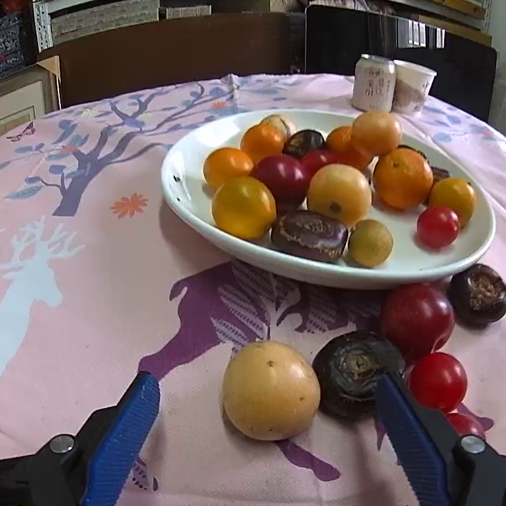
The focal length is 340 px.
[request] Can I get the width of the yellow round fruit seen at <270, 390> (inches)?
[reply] It measures about 1.5 in.
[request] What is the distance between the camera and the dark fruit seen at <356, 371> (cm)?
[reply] It's roughly 13.7 cm from the lens.
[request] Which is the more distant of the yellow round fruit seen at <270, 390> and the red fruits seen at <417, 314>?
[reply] The red fruits is further.
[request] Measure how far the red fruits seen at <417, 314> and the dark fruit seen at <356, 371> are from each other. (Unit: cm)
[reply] They're about 4.1 cm apart.
